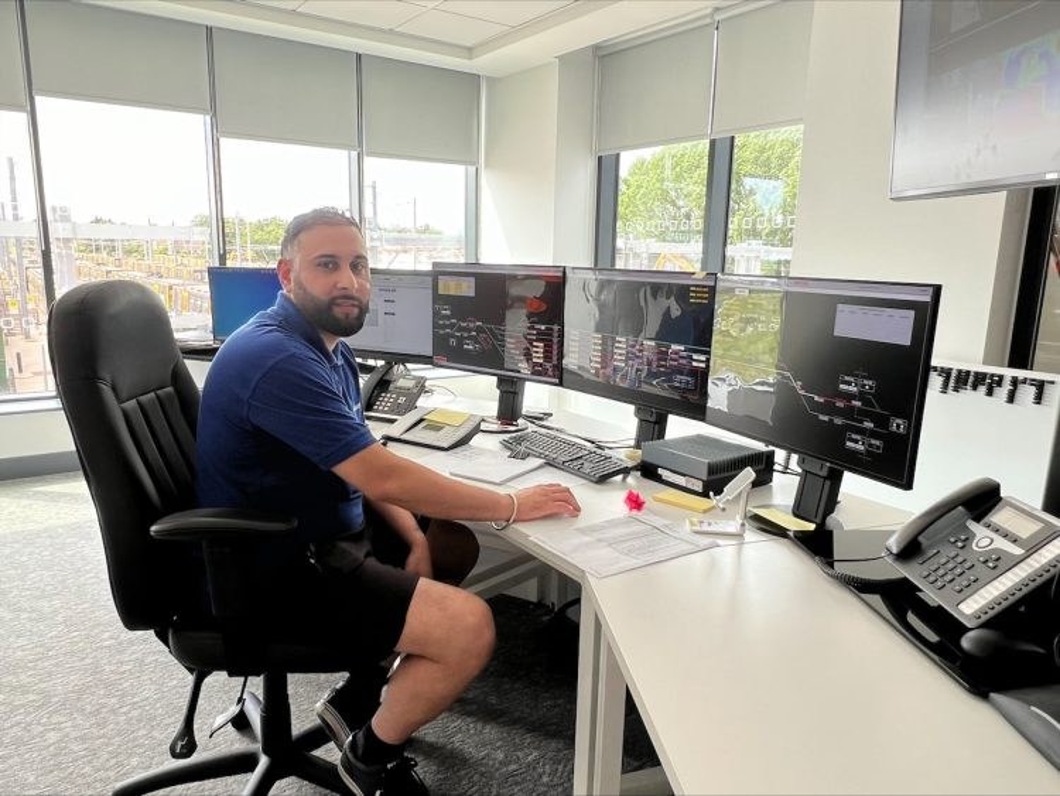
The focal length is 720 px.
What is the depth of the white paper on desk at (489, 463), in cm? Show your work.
Opposite edges: (419, 457), (537, 469)
Physical span across the view ≈ 32.7 cm
Span in the image = √((537 - 419)² + (469 - 457)²) = 119 px
Distance = focal length × physical span / span in the image = 720 × 32.7 / 119 = 197.8 cm
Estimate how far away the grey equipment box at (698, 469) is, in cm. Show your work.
Opposite edges: (640, 450), (772, 480)
Physical span across the view ≈ 34.1 cm
Span in the image = √((772 - 640)² + (480 - 450)²) = 135 px
Distance = focal length × physical span / span in the image = 720 × 34.1 / 135 = 181.9 cm
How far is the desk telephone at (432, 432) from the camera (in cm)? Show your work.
Opposite edges: (382, 437), (482, 417)
Physical span across the view ≈ 31.9 cm
Span in the image = √((482 - 382)² + (437 - 417)²) = 102 px
Distance = focal length × physical span / span in the image = 720 × 31.9 / 102 = 225.2 cm
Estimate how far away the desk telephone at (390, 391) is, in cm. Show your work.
Opposite edges: (361, 389), (425, 389)
Physical span across the view ≈ 23.5 cm
Span in the image = 425 - 361 = 64 px
Distance = focal length × physical span / span in the image = 720 × 23.5 / 64 = 264.4 cm
